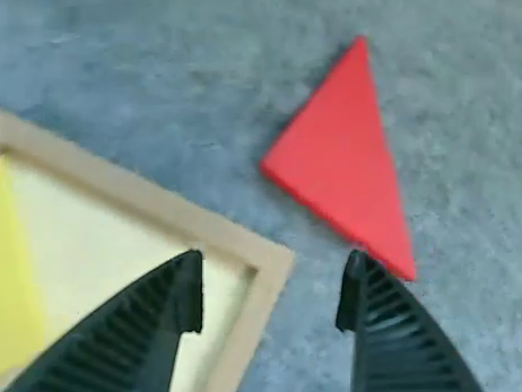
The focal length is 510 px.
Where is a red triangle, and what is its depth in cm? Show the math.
Position in the image: (330, 158)
Endpoints: (276, 182), (390, 157)
Size in the image = sqrt((390 - 276)**2 + (182 - 157)**2) = 117 px
Actual size ~ 4.4 cm
Depth = focal length * actual size / size in the image = 510 * 4.4 / 117 = 19.2 cm
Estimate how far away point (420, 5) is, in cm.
21.2
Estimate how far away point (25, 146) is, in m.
0.177
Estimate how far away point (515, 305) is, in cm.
18.2
